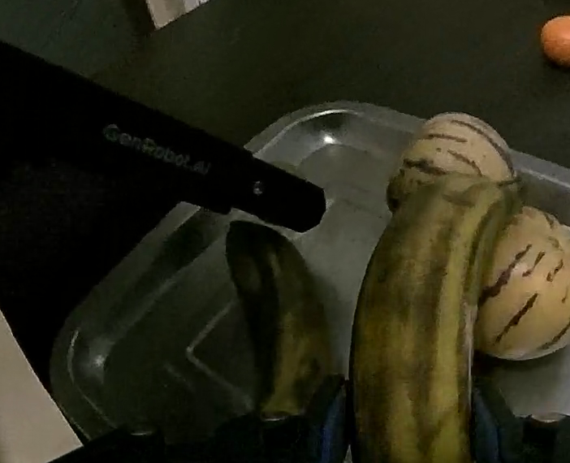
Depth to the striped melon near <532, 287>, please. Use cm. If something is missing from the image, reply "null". 16.7 centimetres.
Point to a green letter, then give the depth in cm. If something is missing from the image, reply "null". null
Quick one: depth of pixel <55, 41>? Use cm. It's 101.5 centimetres away.
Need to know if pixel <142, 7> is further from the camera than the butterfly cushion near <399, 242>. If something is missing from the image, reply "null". null
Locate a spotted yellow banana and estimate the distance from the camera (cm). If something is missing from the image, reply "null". <414, 336>, 12.5 centimetres
